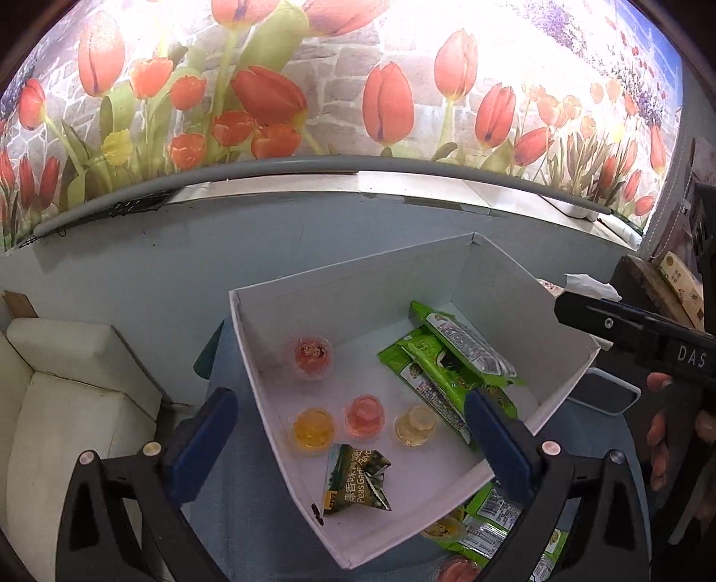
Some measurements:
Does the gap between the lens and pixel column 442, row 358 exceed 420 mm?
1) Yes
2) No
2
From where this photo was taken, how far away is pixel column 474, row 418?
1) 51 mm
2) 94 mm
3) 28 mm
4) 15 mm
2
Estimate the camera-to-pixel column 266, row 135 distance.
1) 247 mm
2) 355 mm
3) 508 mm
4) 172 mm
1
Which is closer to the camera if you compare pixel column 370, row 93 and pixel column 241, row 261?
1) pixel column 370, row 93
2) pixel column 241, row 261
1
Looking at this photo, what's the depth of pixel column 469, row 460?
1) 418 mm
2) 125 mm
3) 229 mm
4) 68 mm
3
